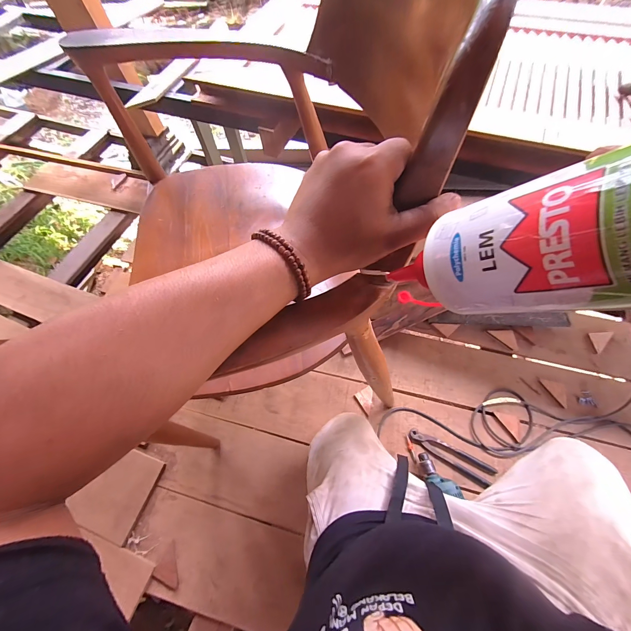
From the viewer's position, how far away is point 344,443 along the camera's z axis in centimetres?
61.0

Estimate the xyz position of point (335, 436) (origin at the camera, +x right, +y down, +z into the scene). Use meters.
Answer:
(0.045, 0.264, 0.641)

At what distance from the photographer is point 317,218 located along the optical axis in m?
0.205

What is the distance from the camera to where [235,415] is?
0.833 m

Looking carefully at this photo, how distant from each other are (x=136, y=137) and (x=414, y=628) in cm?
77.5

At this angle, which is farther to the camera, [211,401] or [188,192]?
[211,401]

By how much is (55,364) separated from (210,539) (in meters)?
0.773

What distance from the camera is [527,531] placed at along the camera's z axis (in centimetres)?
43.4

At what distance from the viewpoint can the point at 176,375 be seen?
168mm

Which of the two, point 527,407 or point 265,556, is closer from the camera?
point 265,556

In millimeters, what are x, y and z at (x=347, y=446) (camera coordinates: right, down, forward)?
(66, 267, 602)

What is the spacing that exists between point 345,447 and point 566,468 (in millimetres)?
364

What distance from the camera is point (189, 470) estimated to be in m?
0.772

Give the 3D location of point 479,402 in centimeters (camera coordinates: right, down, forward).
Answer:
(45.5, 24.1, 81.4)

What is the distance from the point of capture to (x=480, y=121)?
0.621 meters

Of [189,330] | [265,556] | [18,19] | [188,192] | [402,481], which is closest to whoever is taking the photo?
[189,330]

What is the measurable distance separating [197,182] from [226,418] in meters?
0.607

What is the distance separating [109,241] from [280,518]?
1.175 meters

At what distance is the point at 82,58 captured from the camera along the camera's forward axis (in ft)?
1.488

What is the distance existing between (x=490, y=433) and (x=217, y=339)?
2.742ft

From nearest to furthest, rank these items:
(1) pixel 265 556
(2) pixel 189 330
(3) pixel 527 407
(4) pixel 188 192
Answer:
(2) pixel 189 330, (4) pixel 188 192, (1) pixel 265 556, (3) pixel 527 407

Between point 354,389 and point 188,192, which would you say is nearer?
point 188,192

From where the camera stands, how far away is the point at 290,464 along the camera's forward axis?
772mm
